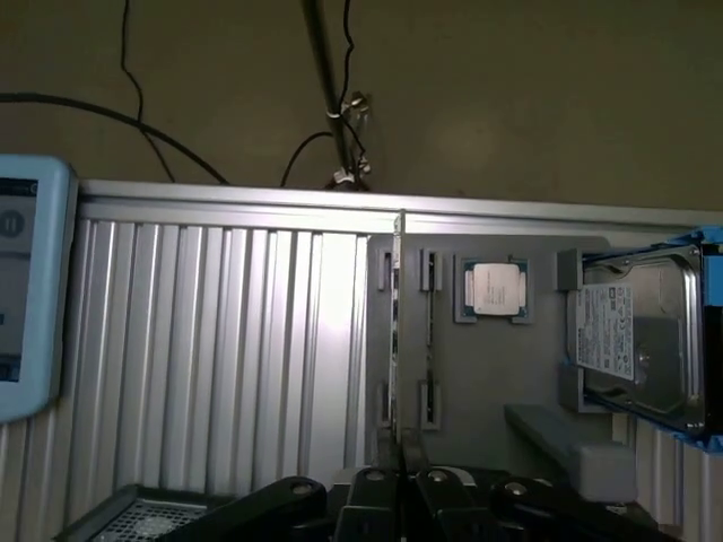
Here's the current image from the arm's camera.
What is the distance between the hard drive @ <655, 351> and the processor chip @ <496, 288>, measured point to point, in centimeters?
It comes to 12.9 centimetres.
What is the distance between the camera and the processor chip @ <496, 288>, in centimeters?
It's about 36.0 centimetres away.
Tell me the distance between the surface at <268, 368> and the surface at <458, 53>. Measure in centimeters.
They're about 122.4 centimetres apart.
hey which is further back, the surface at <295, 70> or the hard drive @ <655, 351>
The surface at <295, 70> sits farther back.
How far from the camera would you say the surface at <138, 143> is, in centimeters?
It's roughly 127.1 centimetres from the lens.
Estimate the real-world distance between the surface at <713, 136> and the surface at <138, 143>. Measure in centimeters.
About 164.3 centimetres.
How distant is the surface at <19, 252> from the surface at <295, 70>, in centimeters?
It comes to 108.7 centimetres.
